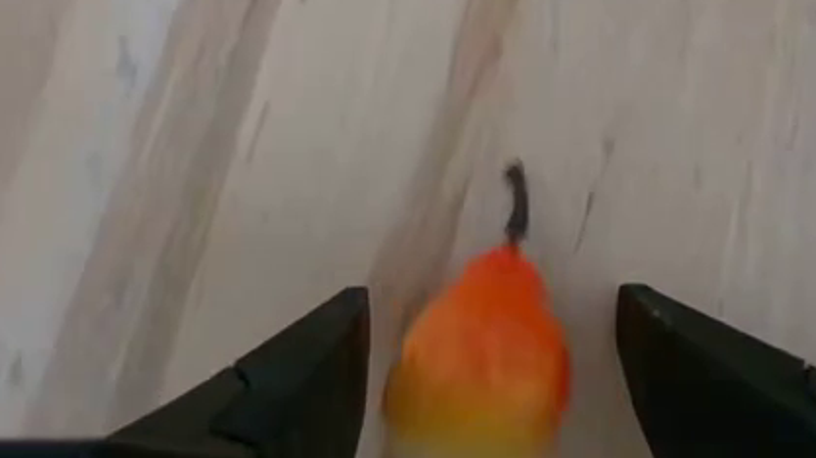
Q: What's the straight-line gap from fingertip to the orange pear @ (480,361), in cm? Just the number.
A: 1.8
